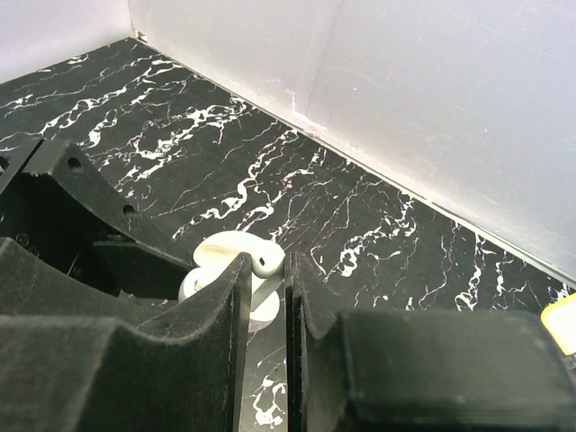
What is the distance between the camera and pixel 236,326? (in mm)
About 84 millimeters.

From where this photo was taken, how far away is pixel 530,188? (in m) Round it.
About 0.50 meters.

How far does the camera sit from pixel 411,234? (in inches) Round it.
About 20 inches.

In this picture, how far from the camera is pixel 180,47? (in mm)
About 657 millimeters.

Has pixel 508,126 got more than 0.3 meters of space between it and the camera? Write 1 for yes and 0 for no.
1

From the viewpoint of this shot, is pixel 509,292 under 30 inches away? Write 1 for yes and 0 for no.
1

